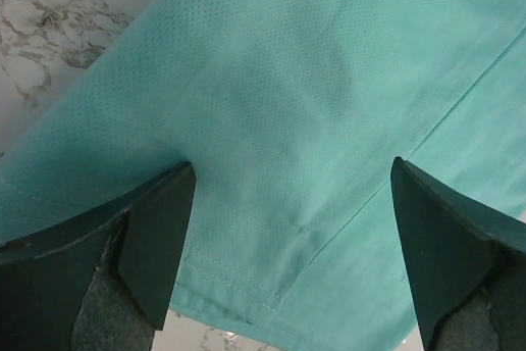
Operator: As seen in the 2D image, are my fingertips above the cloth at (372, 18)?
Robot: No.
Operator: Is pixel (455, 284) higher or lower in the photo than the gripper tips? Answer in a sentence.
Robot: In the photo, pixel (455, 284) appears lower than the gripper tips.
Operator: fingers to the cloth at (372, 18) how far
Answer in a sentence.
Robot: I'd put it at 2.7 inches.
